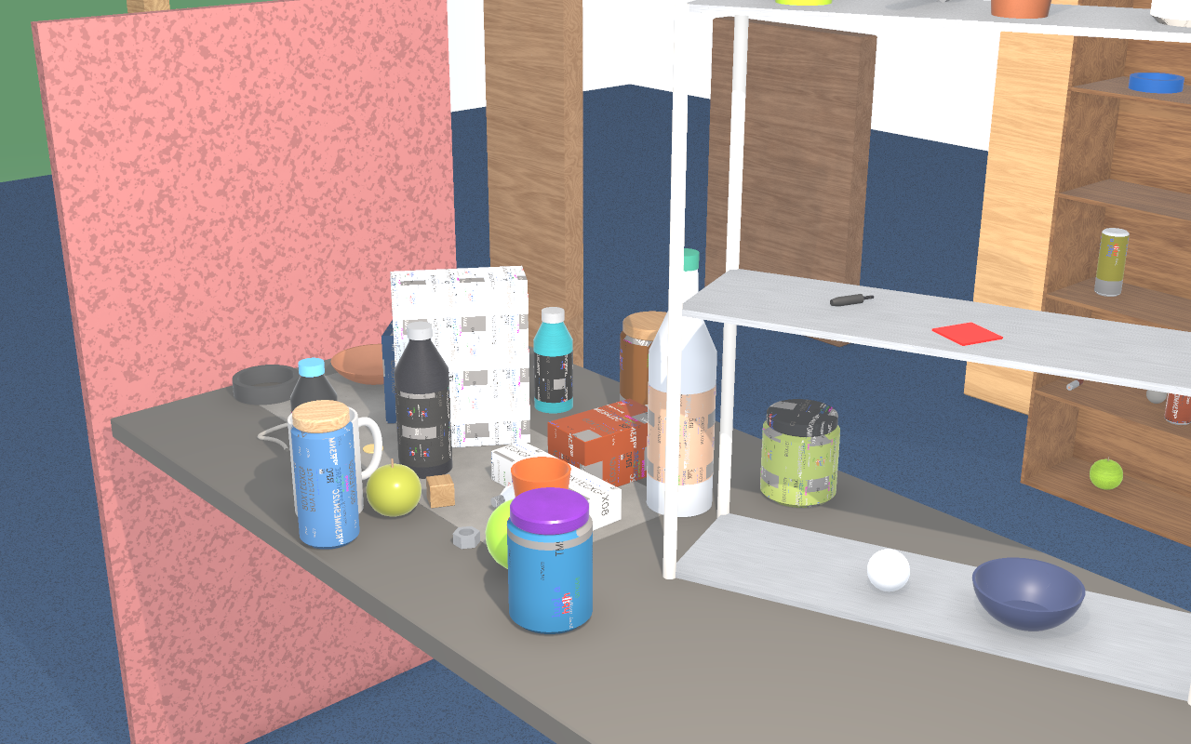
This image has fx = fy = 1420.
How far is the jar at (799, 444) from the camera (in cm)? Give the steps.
True size ≈ 12.5 cm
Edges: (797, 507), (802, 399)
Size in pixels = √((802 − 797)² + (507 − 399)²) = 108 px
Distance from the camera = focal length × true size / size in pixels = 1420 × 12.5 / 108 = 164.4 cm
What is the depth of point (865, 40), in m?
3.63
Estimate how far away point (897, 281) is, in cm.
448.4
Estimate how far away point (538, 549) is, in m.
1.34
